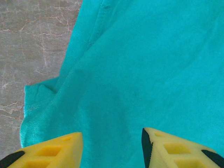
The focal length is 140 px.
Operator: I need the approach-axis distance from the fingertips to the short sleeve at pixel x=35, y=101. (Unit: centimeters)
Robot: Around 3.6 centimeters to go.
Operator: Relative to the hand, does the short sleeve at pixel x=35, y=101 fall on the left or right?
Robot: That's left.
